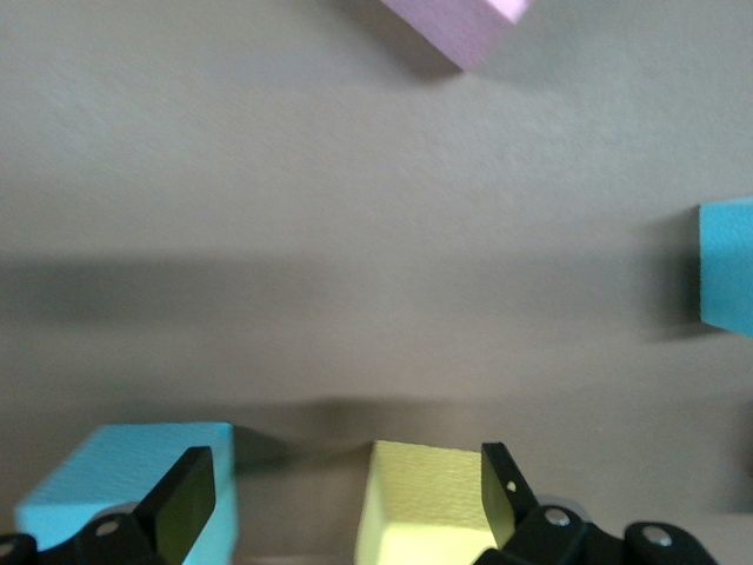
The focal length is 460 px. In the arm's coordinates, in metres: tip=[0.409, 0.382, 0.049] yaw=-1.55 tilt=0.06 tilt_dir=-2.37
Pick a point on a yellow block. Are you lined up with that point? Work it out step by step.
Yellow block: at (421, 517)
Where the gripper would land: (350, 391)
Error right in the picture ≈ 0.027 m
Error up in the picture ≈ -0.032 m
Picture right, in the arm's axes = (cos(yaw), sin(yaw)) = (cos(-1.55), sin(-1.55)) = (0.021, -1.000)
Picture up, in the arm's axes = (-sin(yaw), cos(yaw)) = (1.000, 0.021)
Move = error right * picture right + error up * picture up = 0.027 * (0.021, -1.000) + (-0.032) * (1.000, 0.021) = (-0.031, -0.028) m
Target = tip + move = (0.409, 0.382) + (-0.031, -0.028) = (0.378, 0.354) m
Distance to move = sqrt((-0.031)^2 + (-0.028)^2) = 0.042 m
Lined up (within 0.02 m)? 0.042 >= 0.02, so no
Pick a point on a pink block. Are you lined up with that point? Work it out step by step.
Pink block: at (464, 28)
Where the gripper would land: (350, 391)
Error right in the picture ≈ 0.044 m
Error up in the picture ≈ 0.149 m
Picture right, in the arm's axes = (cos(yaw), sin(yaw)) = (cos(-1.55), sin(-1.55)) = (0.021, -1.000)
Picture up, in the arm's axes = (-sin(yaw), cos(yaw)) = (1.000, 0.021)
Move = error right * picture right + error up * picture up = 0.044 * (0.021, -1.000) + 0.149 * (1.000, 0.021) = (0.150, -0.041) m
Target = tip + move = (0.409, 0.382) + (0.150, -0.041) = (0.559, 0.341) m
Distance to move = sqrt(0.150^2 + (-0.041)^2) = 0.156 m
Lined up (within 0.02 m)? 0.156 >= 0.02, so no
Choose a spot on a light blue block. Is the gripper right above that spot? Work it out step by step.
Light blue block: at (725, 220)
Where the gripper would land: (350, 391)
Error right in the picture ≈ 0.168 m
Error up in the picture ≈ 0.080 m
Picture right, in the arm's axes = (cos(yaw), sin(yaw)) = (cos(-1.55), sin(-1.55)) = (0.021, -1.000)
Picture up, in the arm's axes = (-sin(yaw), cos(yaw)) = (1.000, 0.021)
Move = error right * picture right + error up * picture up = 0.168 * (0.021, -1.000) + 0.080 * (1.000, 0.021) = (0.084, -0.166) m
Target = tip + move = (0.409, 0.382) + (0.084, -0.166) = (0.493, 0.216) m
Distance to move = sqrt(0.084^2 + (-0.166)^2) = 0.186 m
Lined up (within 0.02 m)? 0.186 >= 0.02, so no
